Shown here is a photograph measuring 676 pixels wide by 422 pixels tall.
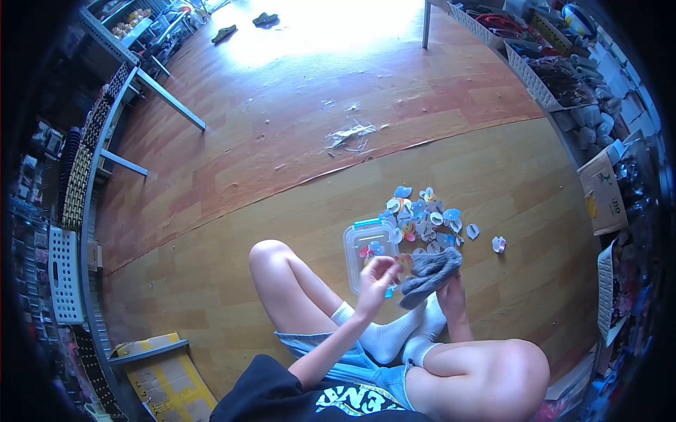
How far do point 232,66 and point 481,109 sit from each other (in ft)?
4.143

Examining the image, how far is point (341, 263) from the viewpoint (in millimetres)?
617

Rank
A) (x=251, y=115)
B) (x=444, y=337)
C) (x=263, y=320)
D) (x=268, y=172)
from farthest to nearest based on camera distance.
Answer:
(x=251, y=115)
(x=268, y=172)
(x=263, y=320)
(x=444, y=337)

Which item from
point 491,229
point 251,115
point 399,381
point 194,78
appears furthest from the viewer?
point 194,78

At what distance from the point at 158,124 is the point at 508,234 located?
1.892 metres

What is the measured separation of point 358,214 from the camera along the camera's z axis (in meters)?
0.625

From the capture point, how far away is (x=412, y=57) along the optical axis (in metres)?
0.719

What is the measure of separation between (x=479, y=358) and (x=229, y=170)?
89.1cm

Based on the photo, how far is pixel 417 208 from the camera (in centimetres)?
58.1

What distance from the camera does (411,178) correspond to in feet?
2.023

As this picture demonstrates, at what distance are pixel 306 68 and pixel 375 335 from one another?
3.427ft

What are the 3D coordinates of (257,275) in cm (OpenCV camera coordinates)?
(-20.9, 15.2, 49.6)

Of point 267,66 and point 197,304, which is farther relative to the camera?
point 267,66

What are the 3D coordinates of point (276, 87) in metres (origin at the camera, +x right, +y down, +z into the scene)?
(-0.282, -0.556, 0.800)

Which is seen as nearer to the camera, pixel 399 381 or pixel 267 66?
pixel 399 381

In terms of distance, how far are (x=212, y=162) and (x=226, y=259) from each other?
1.364 ft

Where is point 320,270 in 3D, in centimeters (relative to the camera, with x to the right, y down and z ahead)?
(-6.2, 16.8, 62.6)

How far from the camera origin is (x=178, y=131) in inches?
35.01

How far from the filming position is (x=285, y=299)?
474mm

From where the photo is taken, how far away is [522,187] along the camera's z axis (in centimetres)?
53.4

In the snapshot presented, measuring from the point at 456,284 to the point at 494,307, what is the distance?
293 millimetres

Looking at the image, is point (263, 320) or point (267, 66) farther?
point (267, 66)

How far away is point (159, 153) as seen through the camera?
882mm
